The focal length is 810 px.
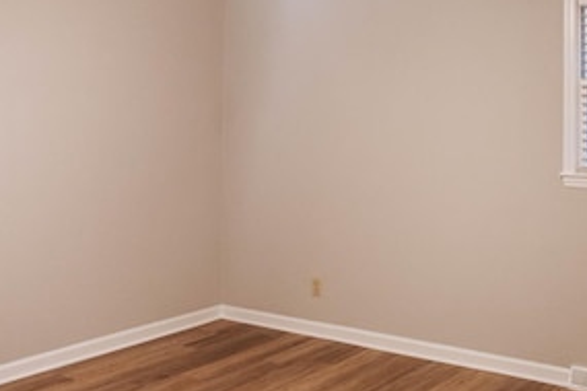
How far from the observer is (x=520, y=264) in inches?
190

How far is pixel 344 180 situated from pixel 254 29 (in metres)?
1.26

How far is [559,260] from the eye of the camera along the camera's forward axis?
4.71 meters

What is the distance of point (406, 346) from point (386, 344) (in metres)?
0.14

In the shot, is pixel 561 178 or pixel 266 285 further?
pixel 266 285

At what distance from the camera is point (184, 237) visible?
5.61 metres

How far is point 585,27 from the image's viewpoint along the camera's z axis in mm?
4554

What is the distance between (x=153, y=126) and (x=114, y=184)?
0.50 meters

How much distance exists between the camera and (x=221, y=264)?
19.6 feet

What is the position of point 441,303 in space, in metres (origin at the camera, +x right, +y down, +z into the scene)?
(0.87, 0.63, 5.08)

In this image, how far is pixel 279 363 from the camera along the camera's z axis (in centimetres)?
495

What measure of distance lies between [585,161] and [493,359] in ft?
4.10

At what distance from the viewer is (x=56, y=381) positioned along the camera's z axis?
4451 millimetres

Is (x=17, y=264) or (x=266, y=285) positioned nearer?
(x=17, y=264)

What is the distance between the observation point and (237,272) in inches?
233

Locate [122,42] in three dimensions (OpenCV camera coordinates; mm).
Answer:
(-1081, -966, 4966)

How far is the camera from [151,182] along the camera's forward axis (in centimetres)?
531

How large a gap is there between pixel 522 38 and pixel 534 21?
0.11 m

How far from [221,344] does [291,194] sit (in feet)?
3.63

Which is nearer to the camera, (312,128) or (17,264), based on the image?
(17,264)

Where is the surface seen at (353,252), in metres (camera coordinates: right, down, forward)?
(0.38, 0.36, 5.40)
